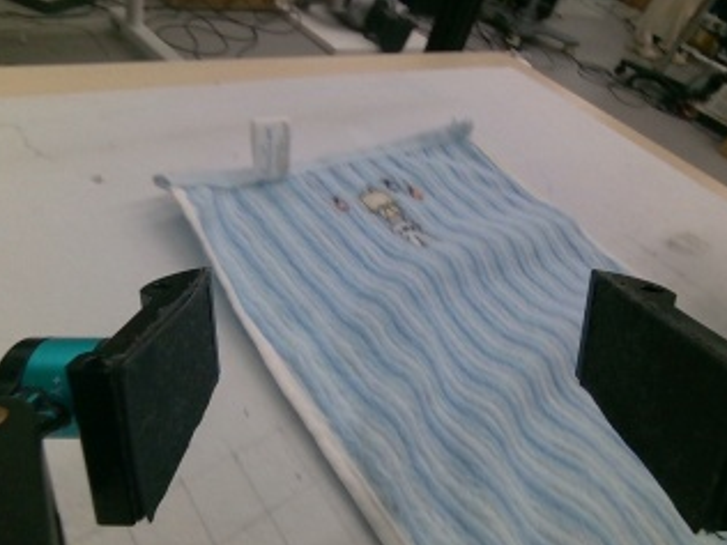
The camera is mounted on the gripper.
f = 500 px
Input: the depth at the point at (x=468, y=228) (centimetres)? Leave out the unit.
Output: 33.0
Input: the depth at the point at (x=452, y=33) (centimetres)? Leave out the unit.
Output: 139.8
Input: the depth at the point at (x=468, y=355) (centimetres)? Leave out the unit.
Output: 24.8
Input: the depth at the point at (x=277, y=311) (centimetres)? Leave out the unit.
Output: 23.3
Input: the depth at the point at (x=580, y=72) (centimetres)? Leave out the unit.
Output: 303.8
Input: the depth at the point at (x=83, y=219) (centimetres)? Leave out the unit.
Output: 24.0
